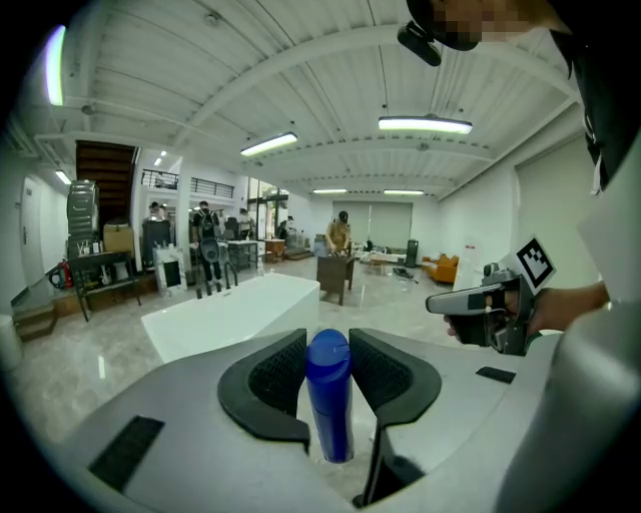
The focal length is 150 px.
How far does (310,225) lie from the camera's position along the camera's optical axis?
5678mm

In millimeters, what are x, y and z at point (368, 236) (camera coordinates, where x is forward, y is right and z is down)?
(5613, 1644, -710)

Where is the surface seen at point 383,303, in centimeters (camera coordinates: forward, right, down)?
(247.8, 101.2, 82.5)

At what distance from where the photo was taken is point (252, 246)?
13.599ft

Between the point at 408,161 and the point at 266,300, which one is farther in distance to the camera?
the point at 408,161

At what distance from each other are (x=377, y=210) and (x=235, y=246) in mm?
4798

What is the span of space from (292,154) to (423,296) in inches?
159.62

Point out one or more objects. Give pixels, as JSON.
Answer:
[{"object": "blue plastic bottle", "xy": [329, 411]}]

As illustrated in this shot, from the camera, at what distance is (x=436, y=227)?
4.796m

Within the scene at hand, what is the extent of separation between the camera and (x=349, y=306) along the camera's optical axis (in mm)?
2345

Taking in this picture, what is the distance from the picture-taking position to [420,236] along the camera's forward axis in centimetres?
506.8

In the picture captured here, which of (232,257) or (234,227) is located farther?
(234,227)

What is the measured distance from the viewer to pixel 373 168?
11.729ft

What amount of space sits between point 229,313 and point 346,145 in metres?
3.078

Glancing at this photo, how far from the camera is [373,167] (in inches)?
138.45

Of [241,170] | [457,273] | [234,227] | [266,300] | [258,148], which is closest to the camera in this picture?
[266,300]

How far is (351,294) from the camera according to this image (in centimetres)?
282.9

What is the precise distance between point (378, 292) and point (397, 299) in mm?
426
